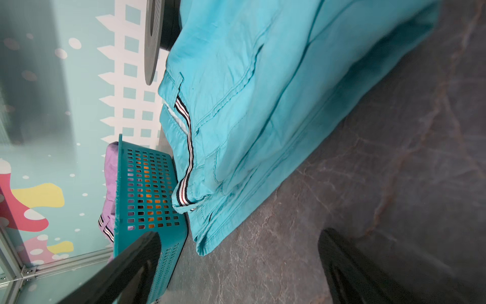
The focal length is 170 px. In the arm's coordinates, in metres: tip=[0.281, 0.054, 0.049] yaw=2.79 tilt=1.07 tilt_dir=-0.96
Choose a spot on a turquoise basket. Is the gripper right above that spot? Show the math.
Turquoise basket: pixel (145, 182)
Spot straight below the gripper: (293, 229)
Offset right in the picture: about -0.278 m
Offset up in the picture: about 0.006 m
Picture right, in the arm's axes = (cos(yaw), sin(yaw)) = (cos(2.79), sin(2.79)) = (-0.939, 0.344)
Picture up, in the arm's axes = (-sin(yaw), cos(yaw)) = (-0.344, -0.939)
Move = offset right * picture right + offset up * picture up = -0.278 * (-0.939, 0.344) + 0.006 * (-0.344, -0.939) = (0.259, -0.101) m
Target = tip + move = (0.281, 0.054) + (0.259, -0.101) = (0.540, -0.047) m
Distance to move = sqrt(0.259^2 + (-0.101)^2) = 0.278 m
Lined up (within 0.02 m)? 0.278 >= 0.02, so no
